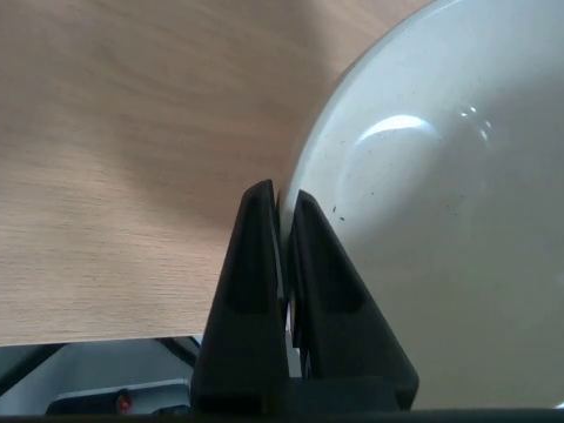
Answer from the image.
camera range to the spot at (464, 329) ... 6.2 inches
depth reading for the spot at (6, 75) ... 4.6 inches
Euclidean the spot at (25, 240)–the spot at (464, 329) ... 6.5 inches
the spot at (154, 209) compared to the spot at (5, 341), nearer ... The spot at (5, 341)
